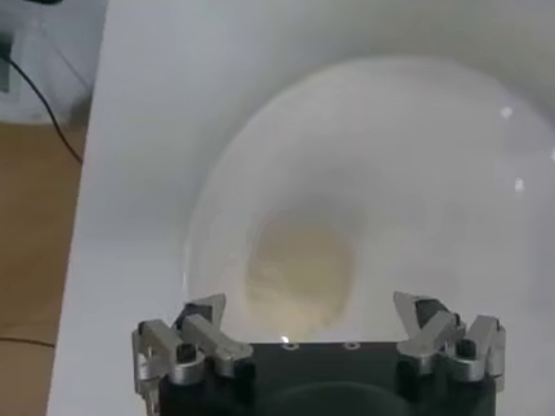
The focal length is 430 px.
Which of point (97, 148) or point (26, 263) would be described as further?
point (26, 263)

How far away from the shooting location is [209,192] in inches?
11.77

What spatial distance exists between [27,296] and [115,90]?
38.05 inches

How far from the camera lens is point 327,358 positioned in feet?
0.509

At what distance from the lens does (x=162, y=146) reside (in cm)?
30.8

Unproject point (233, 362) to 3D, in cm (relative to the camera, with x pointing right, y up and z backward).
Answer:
(-1.5, -5.3, -14.8)

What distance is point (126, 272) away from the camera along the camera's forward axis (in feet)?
1.022

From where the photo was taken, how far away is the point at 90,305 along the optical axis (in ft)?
1.020

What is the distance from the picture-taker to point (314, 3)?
0.309 m

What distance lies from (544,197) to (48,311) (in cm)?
111.6

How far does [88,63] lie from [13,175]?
0.437 metres

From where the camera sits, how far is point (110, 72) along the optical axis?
0.303 m

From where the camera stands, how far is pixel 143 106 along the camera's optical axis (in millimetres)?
306

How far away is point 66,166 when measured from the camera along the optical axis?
1051mm

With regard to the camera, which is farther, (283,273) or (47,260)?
(47,260)

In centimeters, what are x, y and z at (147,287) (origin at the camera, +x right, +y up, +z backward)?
(-9.5, -5.8, -31.3)

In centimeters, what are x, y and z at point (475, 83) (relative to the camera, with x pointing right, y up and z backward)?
(15.0, 9.5, -31.5)

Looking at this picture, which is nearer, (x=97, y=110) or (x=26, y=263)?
(x=97, y=110)

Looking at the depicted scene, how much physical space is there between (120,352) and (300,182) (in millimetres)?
182

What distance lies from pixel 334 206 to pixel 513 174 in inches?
5.58

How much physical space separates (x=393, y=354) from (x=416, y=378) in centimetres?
1.2
